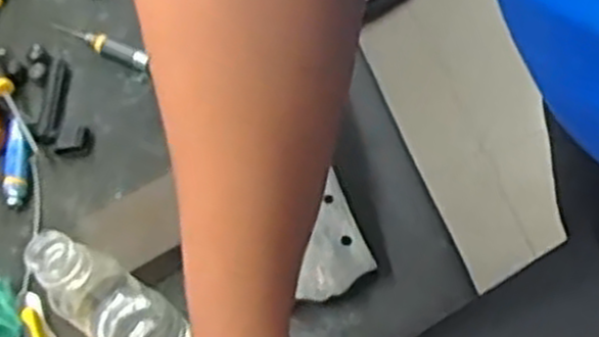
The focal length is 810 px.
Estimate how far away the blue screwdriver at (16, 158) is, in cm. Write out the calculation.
Edge pixels: (15, 119), (12, 209)
Physical size across the view ≈ 7.8 cm
Apparent size = √((15 − 12)² + (209 − 119)²) = 90 px
Distance = focal length × physical size / apparent size = 810 × 7.8 / 90 = 70.2 cm
